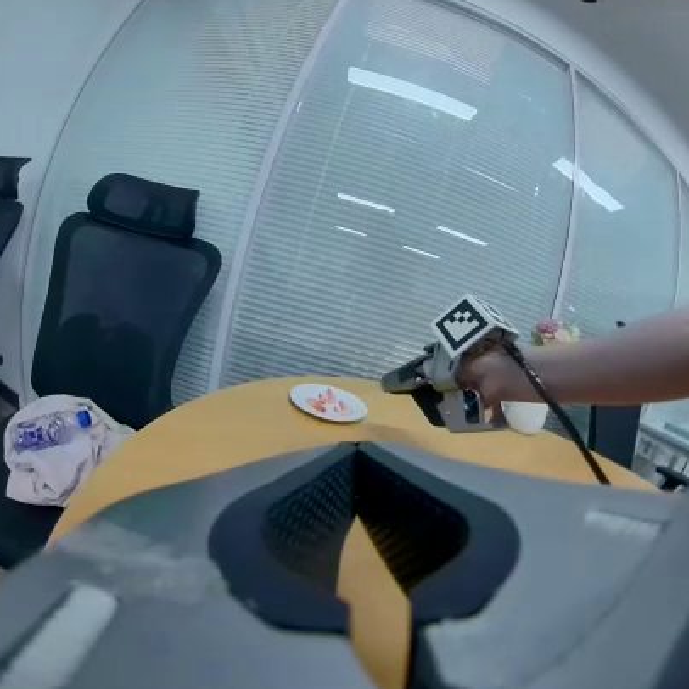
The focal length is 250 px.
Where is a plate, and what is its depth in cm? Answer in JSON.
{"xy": [309, 401], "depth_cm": 46.4}
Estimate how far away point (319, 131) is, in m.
0.71
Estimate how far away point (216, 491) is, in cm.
6.3
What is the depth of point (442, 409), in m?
0.29
